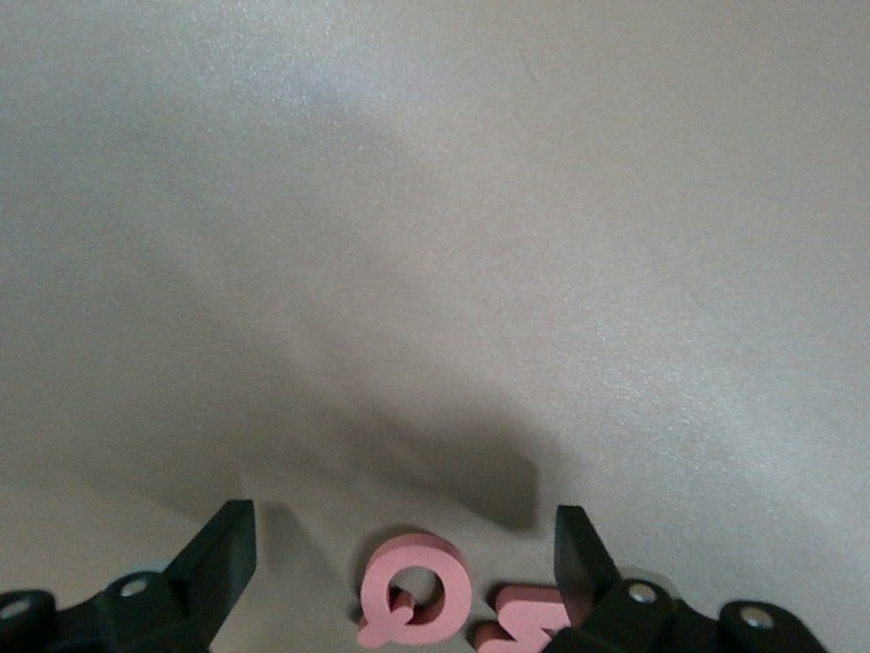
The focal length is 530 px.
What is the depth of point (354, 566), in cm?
15.8
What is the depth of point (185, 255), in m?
0.145
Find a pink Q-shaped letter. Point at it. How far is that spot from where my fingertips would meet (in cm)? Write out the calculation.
Where the fingertips would meet: pixel (406, 531), depth ≈ 16.4 cm
Pink Q-shaped letter: pixel (394, 619), depth ≈ 15.4 cm
Forward = object depth - fingertip depth = 15.4 - 16.4 = -1.0 cm
Right of the fingertips ≈ -0.3 cm
Down from the fingertips ≈ 2.2 cm
Straight-line distance = √(forward² + right² + down²) = √((-1.0)² + (-0.3)² + 2.2²) = 2.4 cm
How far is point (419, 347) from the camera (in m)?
0.150
